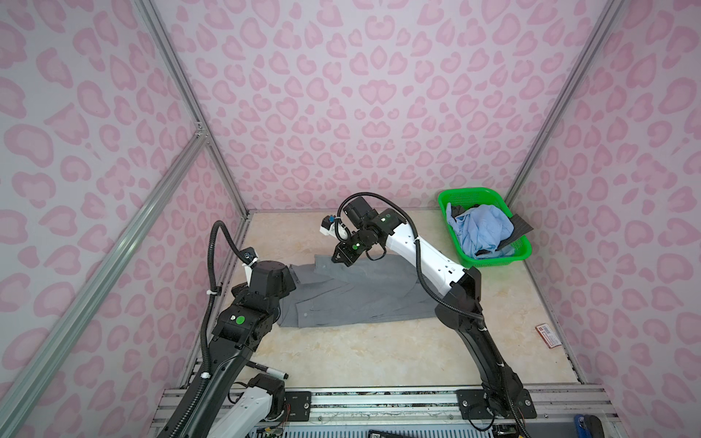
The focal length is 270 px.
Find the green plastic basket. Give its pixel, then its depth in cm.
(464, 195), 118.4 cm
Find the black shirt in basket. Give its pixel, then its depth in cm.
(520, 227), 100.9 cm
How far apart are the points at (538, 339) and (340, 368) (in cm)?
62.7
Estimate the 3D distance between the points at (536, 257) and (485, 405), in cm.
61.0
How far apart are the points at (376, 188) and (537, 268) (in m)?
0.716
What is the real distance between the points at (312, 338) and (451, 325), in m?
0.460
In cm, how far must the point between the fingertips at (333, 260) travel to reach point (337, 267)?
3.5
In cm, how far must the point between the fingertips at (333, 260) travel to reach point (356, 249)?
12.6
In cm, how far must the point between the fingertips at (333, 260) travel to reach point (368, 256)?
13.3
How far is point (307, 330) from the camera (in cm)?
88.8
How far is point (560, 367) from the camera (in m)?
0.823
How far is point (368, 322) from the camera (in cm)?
89.7
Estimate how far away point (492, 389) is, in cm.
65.2
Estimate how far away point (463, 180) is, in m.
1.153
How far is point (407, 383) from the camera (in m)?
0.790
